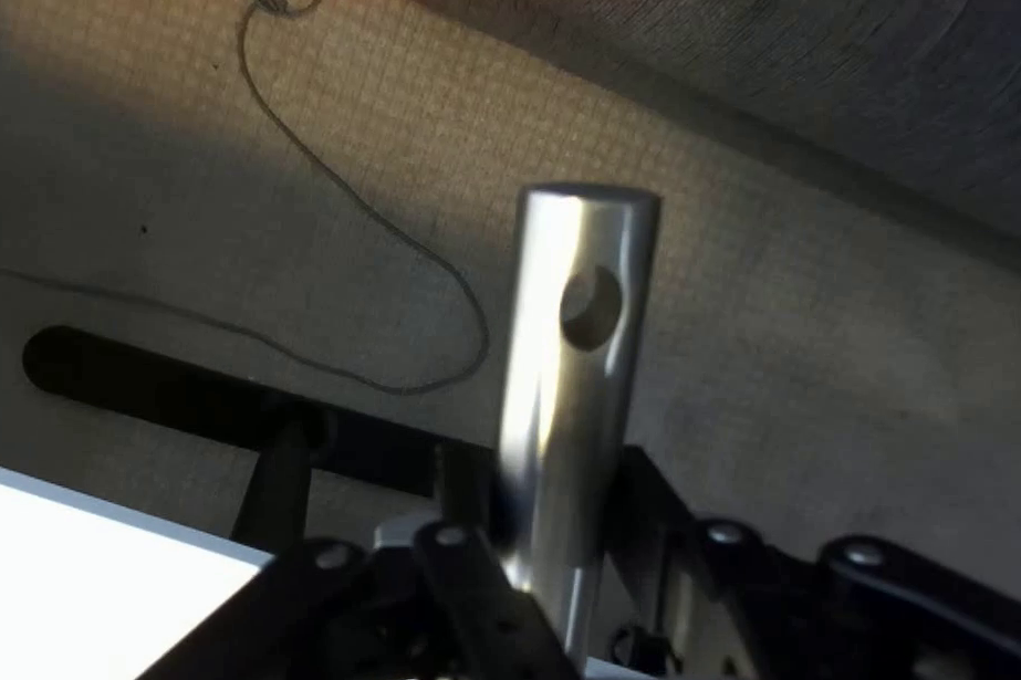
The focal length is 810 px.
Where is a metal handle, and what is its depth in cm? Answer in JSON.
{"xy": [585, 222], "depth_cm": 13.6}
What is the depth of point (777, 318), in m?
1.035
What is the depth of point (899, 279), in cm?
104.0
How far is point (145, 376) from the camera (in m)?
0.984
